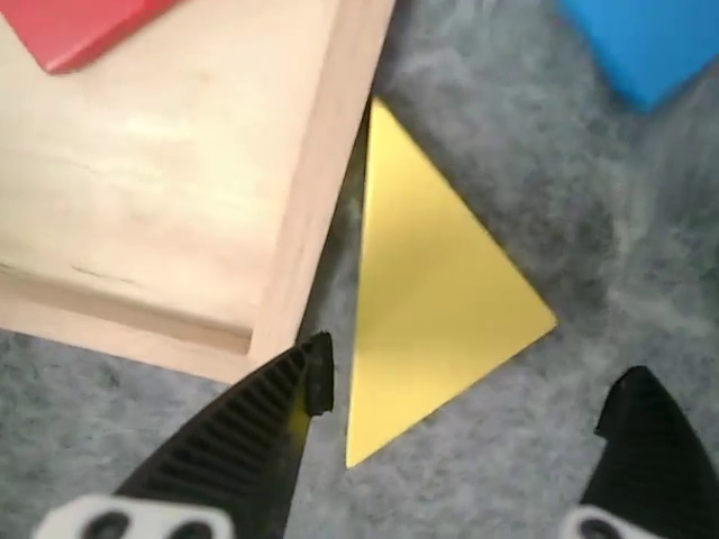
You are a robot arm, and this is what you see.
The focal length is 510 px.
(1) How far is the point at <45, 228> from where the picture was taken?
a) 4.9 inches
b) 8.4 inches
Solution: a
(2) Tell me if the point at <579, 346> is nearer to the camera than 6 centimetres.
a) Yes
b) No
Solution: b
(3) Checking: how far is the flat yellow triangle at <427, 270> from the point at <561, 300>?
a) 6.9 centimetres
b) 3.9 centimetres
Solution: b
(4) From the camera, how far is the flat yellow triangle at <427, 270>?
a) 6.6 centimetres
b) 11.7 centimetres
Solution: b
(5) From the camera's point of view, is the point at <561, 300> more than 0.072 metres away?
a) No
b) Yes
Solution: b
